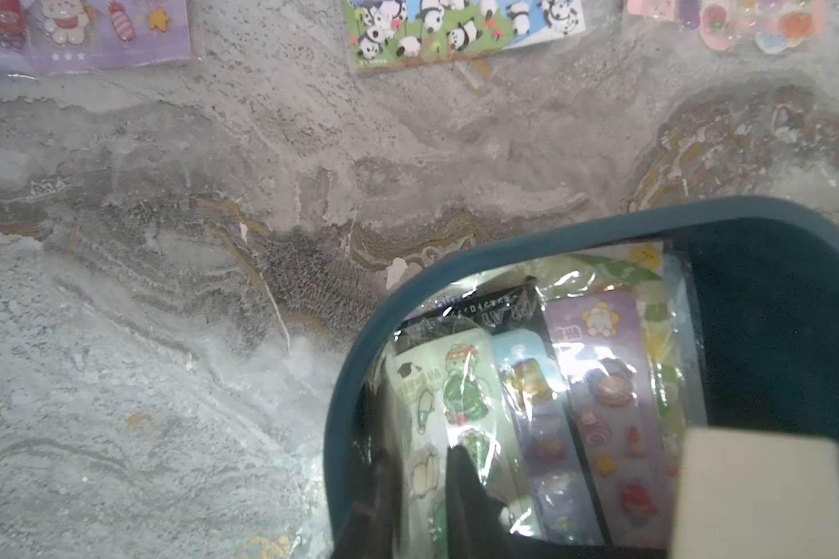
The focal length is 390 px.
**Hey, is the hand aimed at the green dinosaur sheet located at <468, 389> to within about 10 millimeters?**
No

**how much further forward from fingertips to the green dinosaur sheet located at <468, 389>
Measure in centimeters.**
About 3.9 centimeters along the axis.

